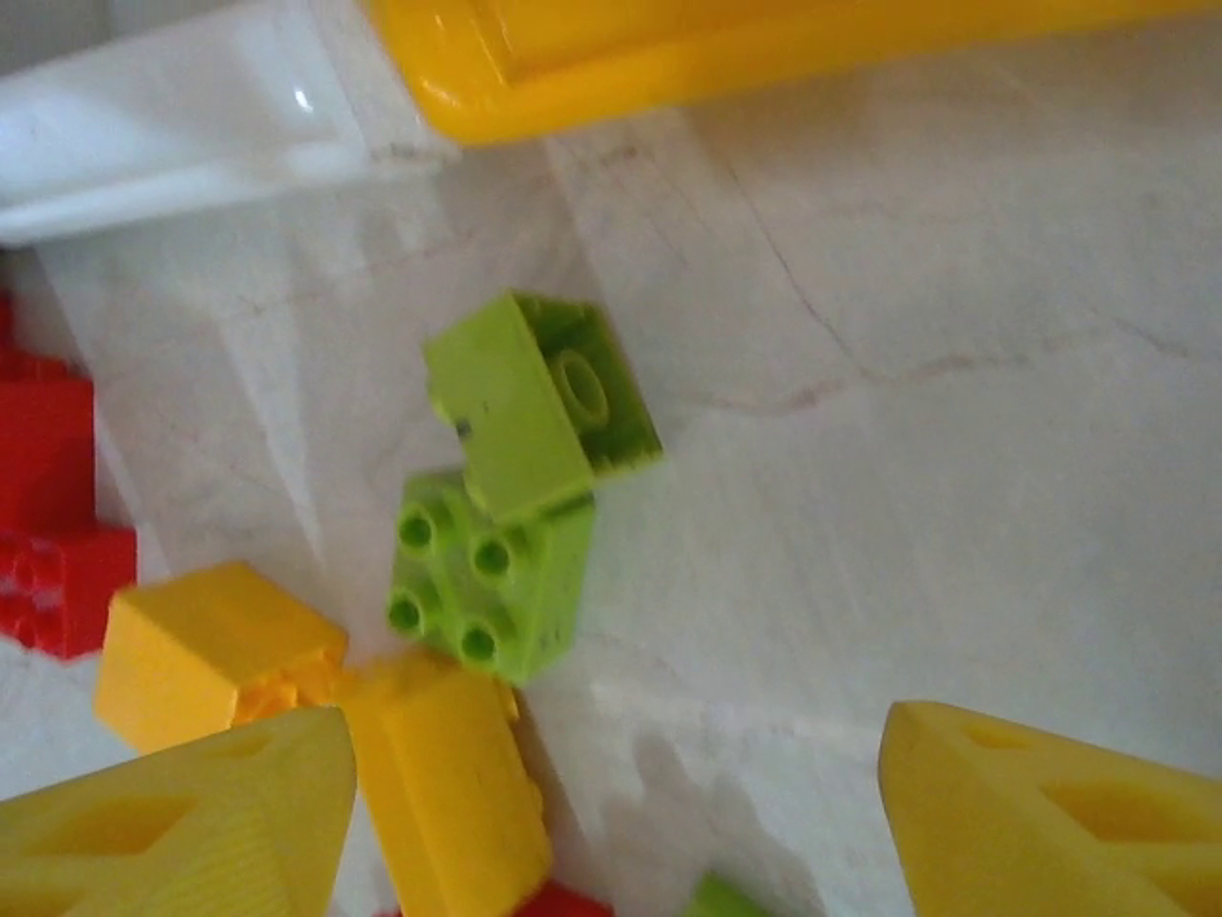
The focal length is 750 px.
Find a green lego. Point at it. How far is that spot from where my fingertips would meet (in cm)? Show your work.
Where the fingertips would meet: pixel (614, 744), depth ≈ 9.3 cm
Green lego: pixel (531, 383), depth ≈ 11.2 cm
Ahead = object depth - fingertip depth = 11.2 - 9.3 = 1.9 cm
Right of the fingertips ≈ -1.2 cm
Down from the fingertips ≈ -4.7 cm
Distance = √(ahead² + right² + down²) = √(1.9² + (-1.2)² + (-4.7)²) = 5.2 cm
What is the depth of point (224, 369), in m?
0.181
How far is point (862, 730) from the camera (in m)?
0.130
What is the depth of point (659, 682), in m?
0.144
